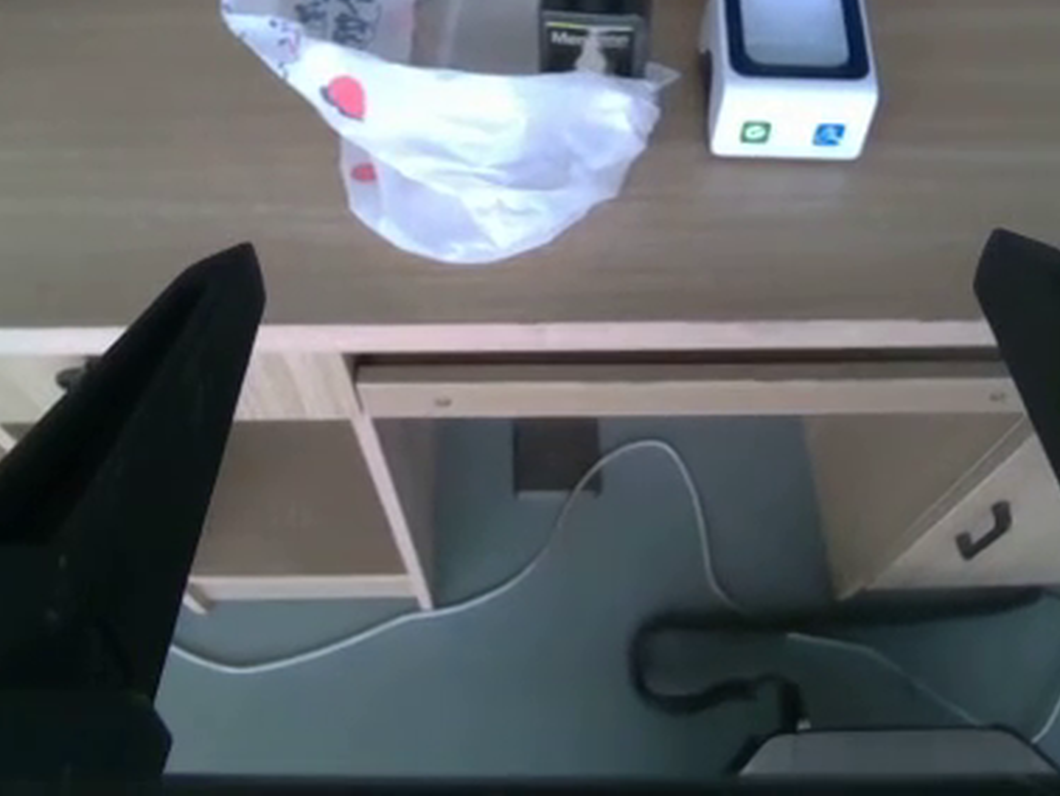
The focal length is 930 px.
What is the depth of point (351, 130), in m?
0.529
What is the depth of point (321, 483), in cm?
111.8
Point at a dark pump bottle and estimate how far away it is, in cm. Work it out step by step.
Location: (595, 9)
Opposite edges: (542, 2), (649, 2)
Size in the image = 649 - 542 = 107 px
Actual size ≈ 6.0 cm
Distance from the camera = focal length * actual size / size in the image = 930 * 6.0 / 107 = 52.1 cm
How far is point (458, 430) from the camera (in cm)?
127.1
